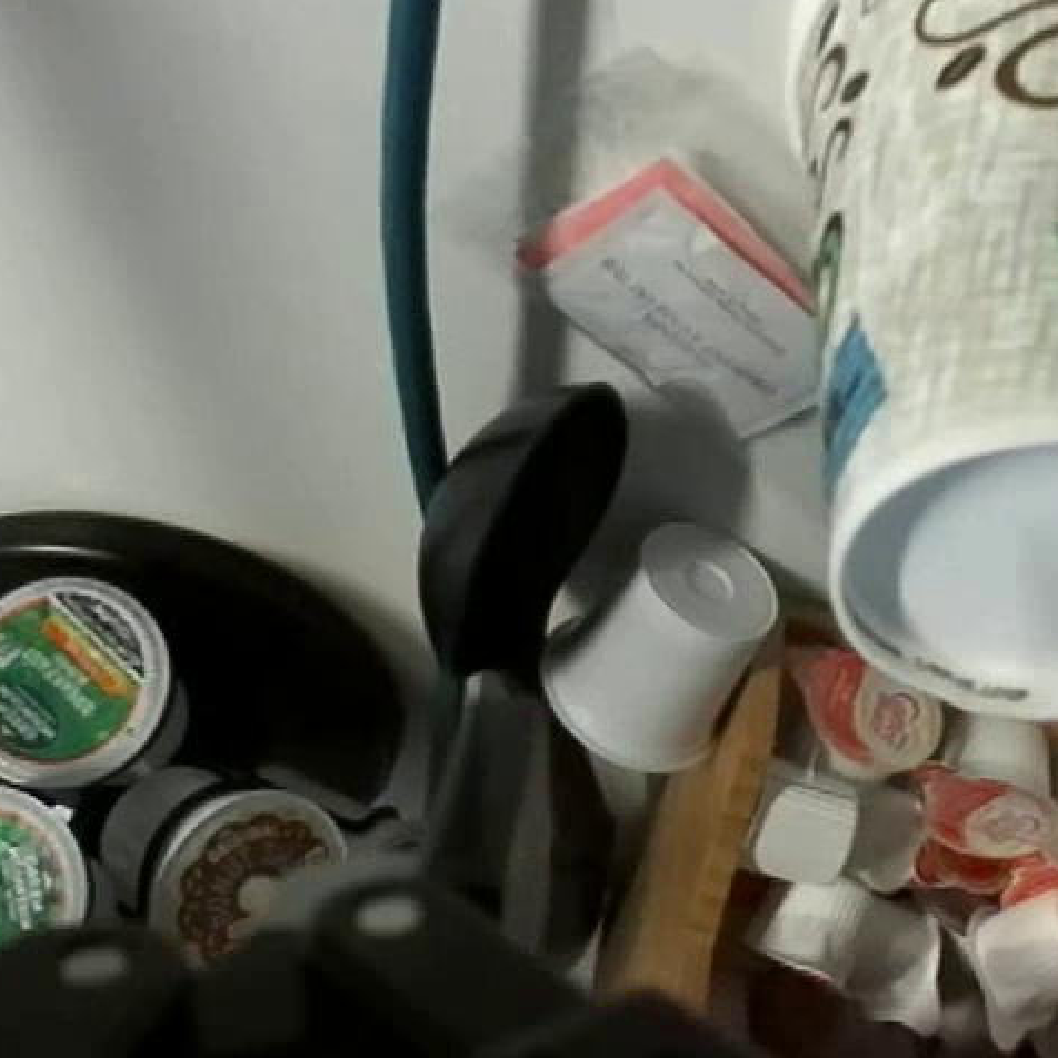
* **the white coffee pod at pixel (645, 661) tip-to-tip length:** 6 cm.
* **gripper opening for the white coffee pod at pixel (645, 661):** 4 cm.
